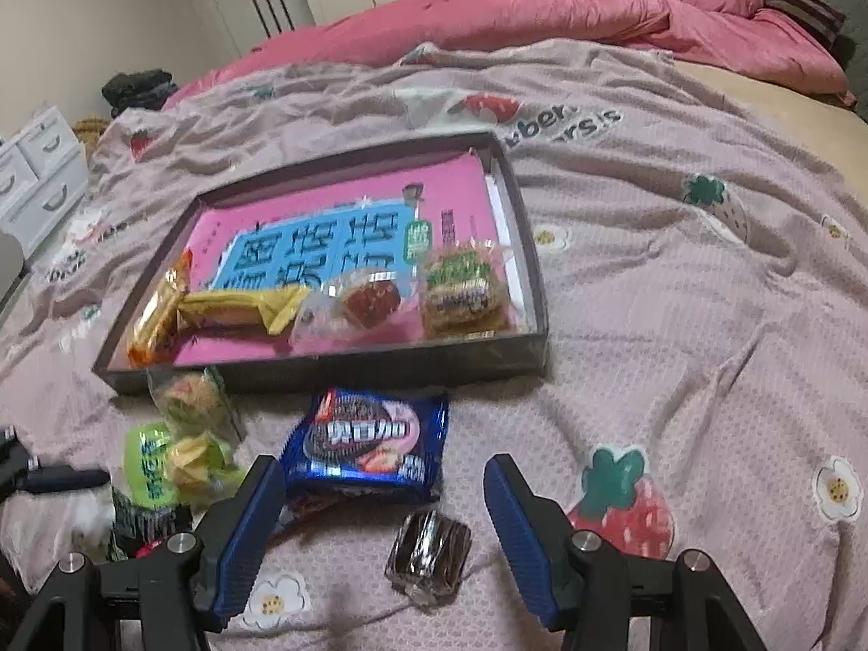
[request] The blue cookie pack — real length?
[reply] 70 mm
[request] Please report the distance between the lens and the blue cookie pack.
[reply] 166 mm
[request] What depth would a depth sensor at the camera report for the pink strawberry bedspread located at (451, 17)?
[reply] 528 mm
